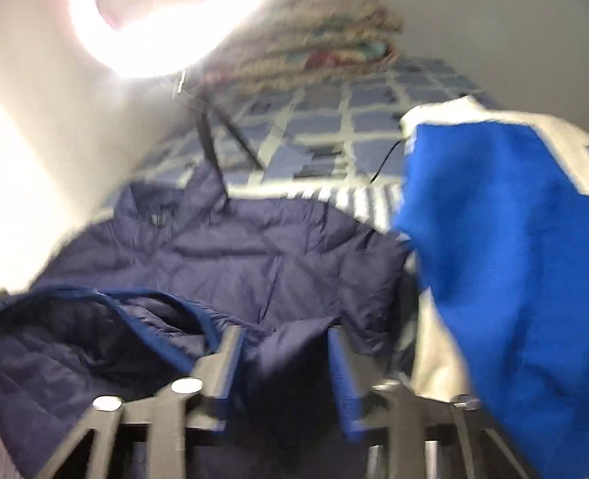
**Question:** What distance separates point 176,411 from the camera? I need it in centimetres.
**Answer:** approximately 5.8 centimetres

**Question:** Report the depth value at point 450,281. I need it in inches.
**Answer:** approximately 4.7 inches

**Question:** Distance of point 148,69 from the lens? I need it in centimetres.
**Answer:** approximately 27.9 centimetres

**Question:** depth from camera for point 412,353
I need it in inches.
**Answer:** approximately 6.9 inches

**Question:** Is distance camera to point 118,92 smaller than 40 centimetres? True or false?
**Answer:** false

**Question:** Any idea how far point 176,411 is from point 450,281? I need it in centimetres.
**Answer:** approximately 12.7 centimetres

